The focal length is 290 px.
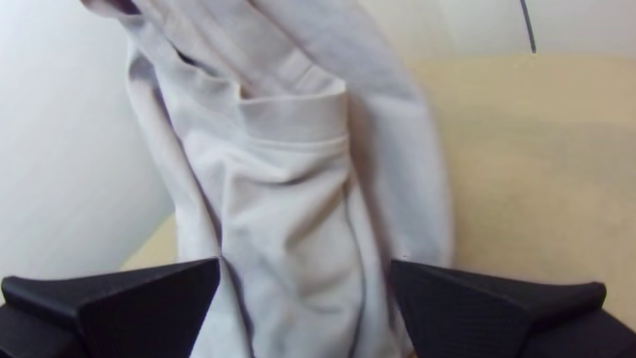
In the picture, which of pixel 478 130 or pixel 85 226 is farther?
pixel 85 226

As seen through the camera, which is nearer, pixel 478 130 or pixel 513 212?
pixel 513 212

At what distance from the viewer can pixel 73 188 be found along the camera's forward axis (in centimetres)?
40.9

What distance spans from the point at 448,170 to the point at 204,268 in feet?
0.659

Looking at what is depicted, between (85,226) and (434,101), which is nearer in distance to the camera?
(434,101)

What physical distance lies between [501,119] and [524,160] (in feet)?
0.221

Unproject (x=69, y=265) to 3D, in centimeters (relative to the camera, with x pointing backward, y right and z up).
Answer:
(-39.9, -48.7, -16.5)

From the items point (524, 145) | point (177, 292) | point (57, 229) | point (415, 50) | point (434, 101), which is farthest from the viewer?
point (415, 50)

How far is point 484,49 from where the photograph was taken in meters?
1.360

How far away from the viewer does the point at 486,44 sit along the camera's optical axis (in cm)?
133.1

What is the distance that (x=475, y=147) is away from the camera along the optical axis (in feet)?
0.746

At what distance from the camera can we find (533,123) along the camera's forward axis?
8.23 inches

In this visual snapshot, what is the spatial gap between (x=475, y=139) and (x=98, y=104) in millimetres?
610

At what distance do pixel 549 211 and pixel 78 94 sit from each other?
68.4 cm

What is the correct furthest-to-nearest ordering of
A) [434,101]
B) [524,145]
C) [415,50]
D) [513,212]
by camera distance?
[415,50] → [434,101] → [524,145] → [513,212]

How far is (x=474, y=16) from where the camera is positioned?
1.265m

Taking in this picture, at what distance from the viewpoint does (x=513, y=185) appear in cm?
17.7

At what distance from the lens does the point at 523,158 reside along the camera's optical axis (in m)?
0.189

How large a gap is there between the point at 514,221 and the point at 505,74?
0.236 metres

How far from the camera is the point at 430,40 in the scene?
4.240ft

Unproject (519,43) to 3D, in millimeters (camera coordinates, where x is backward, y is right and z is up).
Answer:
(-1183, 1110, 752)

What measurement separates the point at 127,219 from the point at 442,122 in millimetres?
568

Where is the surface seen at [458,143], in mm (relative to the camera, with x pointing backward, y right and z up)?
(-244, 128, 34)
